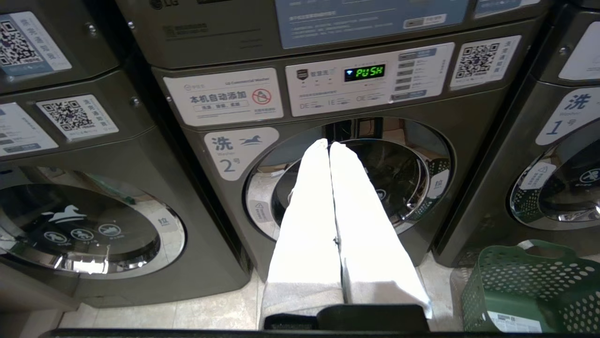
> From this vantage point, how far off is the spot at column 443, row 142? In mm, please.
Around 689 mm
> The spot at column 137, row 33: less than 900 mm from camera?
Yes
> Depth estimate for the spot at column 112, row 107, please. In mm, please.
Around 544 mm
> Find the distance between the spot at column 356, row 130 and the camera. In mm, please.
Around 630 mm
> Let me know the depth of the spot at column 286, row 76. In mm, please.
Around 510 mm
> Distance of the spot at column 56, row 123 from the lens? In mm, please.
Around 549 mm
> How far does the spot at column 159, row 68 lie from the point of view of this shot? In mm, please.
Around 498 mm
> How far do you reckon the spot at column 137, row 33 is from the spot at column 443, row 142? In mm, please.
Around 629 mm
